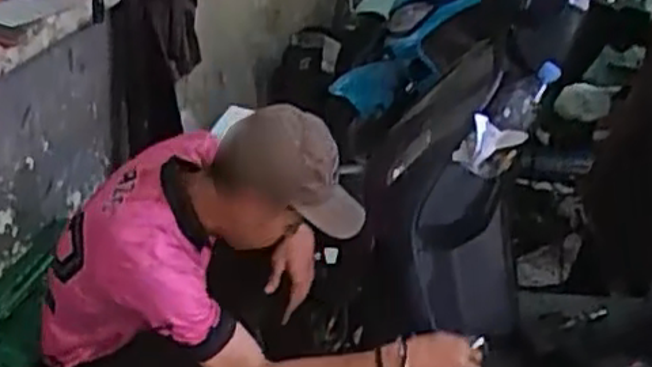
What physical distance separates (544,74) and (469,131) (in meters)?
0.153

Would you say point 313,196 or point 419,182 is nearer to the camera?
point 313,196

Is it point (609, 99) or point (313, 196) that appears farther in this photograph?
point (609, 99)

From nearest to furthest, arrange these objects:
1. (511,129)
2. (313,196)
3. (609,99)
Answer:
(313,196) < (511,129) < (609,99)

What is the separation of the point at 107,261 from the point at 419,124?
64.8 cm

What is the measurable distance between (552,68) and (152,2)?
4.374 feet

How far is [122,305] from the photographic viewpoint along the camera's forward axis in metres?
1.466

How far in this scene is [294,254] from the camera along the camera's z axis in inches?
60.55

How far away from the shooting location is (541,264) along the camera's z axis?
8.760 feet

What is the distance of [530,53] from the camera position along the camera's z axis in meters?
1.518

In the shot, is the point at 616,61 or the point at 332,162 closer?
the point at 332,162

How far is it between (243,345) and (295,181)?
32.5cm

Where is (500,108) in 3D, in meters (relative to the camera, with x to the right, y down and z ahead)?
(0.307, -0.133, 1.547)

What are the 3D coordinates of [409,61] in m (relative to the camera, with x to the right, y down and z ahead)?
(0.243, -0.356, 2.550)

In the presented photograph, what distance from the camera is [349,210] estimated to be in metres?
1.417

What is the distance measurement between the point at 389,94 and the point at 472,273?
1113 mm

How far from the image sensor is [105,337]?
5.134 feet

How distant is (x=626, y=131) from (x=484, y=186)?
1.340 feet

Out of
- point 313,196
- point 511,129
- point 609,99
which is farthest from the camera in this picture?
point 609,99

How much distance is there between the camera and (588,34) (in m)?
1.470

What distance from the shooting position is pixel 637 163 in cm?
189.1

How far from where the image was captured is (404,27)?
2685 millimetres

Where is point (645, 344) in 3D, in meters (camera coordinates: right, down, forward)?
(0.584, 0.295, 1.616)
